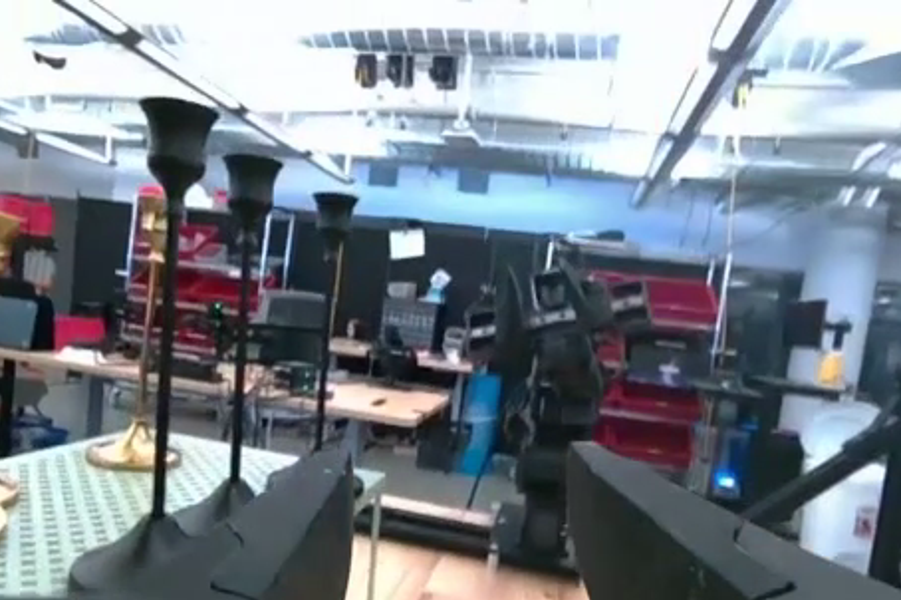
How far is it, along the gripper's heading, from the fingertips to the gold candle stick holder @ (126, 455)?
Roughly 310 mm.
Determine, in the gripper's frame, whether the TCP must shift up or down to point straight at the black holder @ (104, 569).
In the end effector's frame, the vertical direction toward the black holder @ (104, 569) is down.
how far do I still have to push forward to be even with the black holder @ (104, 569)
119 mm.
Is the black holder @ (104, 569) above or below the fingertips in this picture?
The black holder @ (104, 569) appears below the fingertips in the picture.
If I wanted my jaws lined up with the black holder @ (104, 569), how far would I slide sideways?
Around 134 mm to the left.
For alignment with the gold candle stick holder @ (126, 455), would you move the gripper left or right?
Left, judging by the image.
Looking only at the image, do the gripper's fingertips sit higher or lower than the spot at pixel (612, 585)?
The gripper's fingertips are higher in the image.
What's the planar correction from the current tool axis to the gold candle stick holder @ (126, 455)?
Move 211 mm to the left and 162 mm down.
